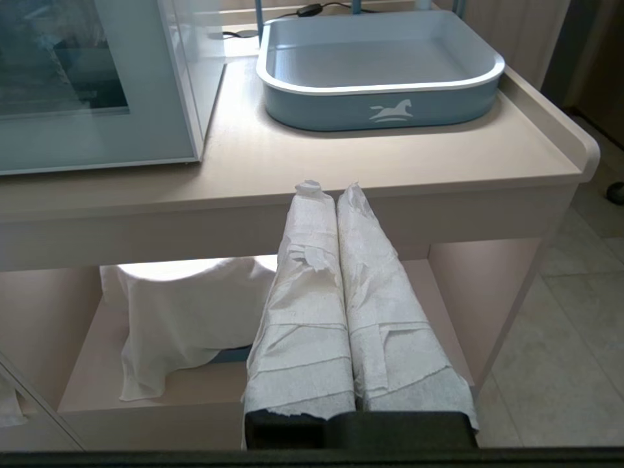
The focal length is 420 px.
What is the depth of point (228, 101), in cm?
64.8
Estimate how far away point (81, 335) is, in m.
0.924
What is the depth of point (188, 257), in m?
0.543
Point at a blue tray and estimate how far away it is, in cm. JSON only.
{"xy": [380, 71], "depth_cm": 72.2}
